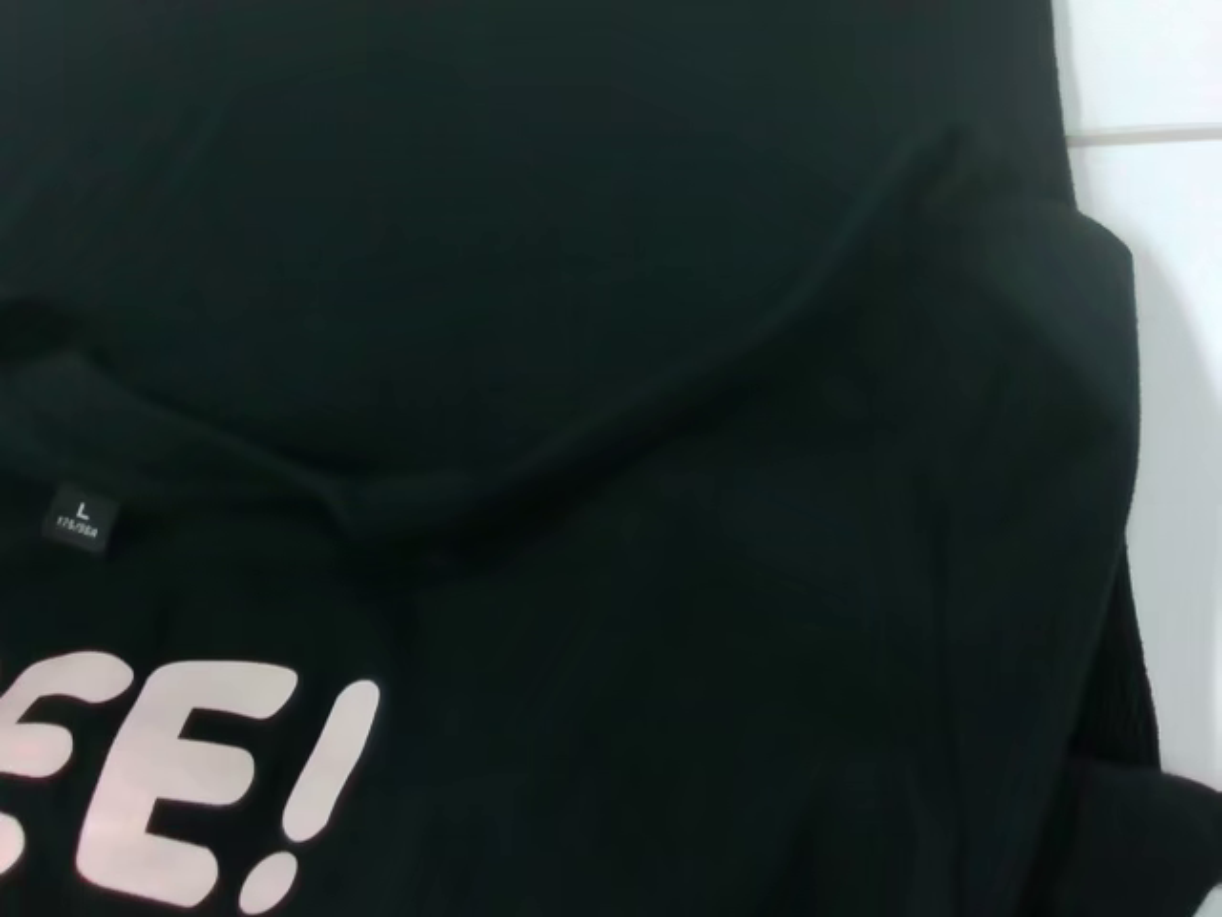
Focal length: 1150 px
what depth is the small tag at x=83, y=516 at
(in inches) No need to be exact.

I'd estimate 12in.

